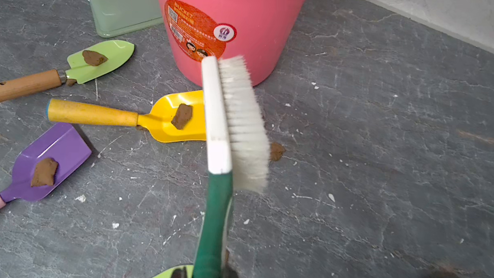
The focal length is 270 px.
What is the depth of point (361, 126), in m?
0.36
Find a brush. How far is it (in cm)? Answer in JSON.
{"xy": [237, 143], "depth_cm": 12.3}
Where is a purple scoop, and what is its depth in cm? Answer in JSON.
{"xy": [59, 144], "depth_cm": 33.3}
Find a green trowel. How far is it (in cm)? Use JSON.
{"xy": [99, 58], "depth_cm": 39.9}
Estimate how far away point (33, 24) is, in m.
0.45
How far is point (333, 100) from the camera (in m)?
0.38
